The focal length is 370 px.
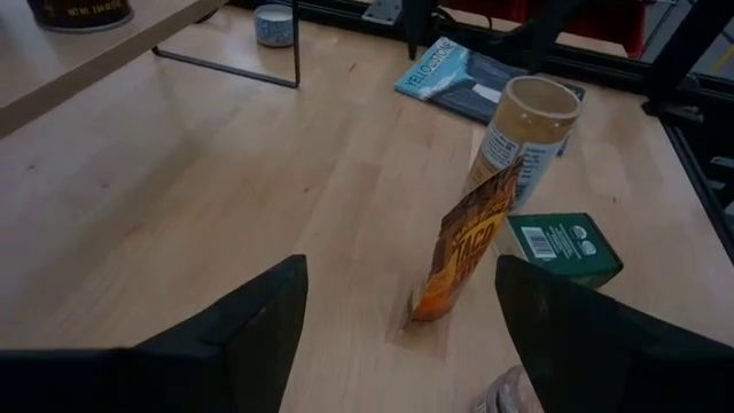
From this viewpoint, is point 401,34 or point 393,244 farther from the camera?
point 401,34

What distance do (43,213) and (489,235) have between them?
0.342m

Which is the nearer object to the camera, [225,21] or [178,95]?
[178,95]

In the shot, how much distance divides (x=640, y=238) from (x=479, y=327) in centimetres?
19.8

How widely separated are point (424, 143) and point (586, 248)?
0.190 m

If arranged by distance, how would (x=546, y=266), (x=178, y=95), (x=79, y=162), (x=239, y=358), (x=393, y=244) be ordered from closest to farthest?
(x=239, y=358) < (x=546, y=266) < (x=393, y=244) < (x=79, y=162) < (x=178, y=95)

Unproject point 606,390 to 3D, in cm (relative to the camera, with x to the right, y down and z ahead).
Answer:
(4.2, 3.2, 6.5)

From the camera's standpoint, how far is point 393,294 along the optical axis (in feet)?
0.915

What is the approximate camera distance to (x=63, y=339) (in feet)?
0.766

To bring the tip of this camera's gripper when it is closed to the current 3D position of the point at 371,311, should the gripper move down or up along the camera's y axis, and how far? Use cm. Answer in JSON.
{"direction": "down", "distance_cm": 5.4}

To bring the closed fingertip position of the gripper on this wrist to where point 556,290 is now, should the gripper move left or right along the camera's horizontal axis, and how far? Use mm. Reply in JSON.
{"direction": "right", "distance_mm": 31}

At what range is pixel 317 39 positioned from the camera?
0.548 meters

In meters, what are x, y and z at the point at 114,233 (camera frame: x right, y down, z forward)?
(-0.201, 0.018, 0.289)

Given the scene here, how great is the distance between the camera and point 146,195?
31.8 centimetres

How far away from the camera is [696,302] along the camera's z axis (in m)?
0.302

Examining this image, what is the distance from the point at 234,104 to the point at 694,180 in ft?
1.721

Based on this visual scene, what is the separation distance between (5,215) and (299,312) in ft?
1.090

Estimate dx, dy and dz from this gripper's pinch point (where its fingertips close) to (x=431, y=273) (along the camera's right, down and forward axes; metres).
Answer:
(0.024, 0.017, 0.099)

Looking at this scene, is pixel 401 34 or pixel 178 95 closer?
pixel 178 95

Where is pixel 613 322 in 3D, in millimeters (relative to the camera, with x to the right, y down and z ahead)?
(44, 20, 66)

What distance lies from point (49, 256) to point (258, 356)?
0.957 ft

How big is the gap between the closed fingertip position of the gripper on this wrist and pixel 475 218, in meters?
0.103

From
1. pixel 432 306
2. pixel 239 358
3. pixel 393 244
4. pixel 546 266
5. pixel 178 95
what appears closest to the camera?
pixel 239 358

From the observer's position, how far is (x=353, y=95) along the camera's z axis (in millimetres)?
455

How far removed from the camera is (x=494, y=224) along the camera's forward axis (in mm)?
219

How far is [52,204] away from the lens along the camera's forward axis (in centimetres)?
30.2

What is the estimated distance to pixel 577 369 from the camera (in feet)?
0.237
